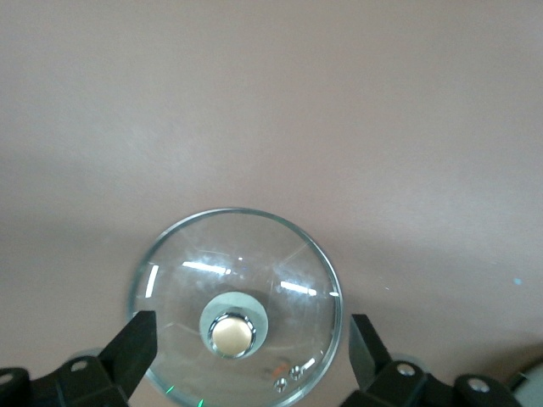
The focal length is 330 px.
### which way to nudge the arm for the lid located at (240, 287), left or right
left

### remaining end effector advance to the lid located at (240, 287)? I need it in metres. Number only.
0.202

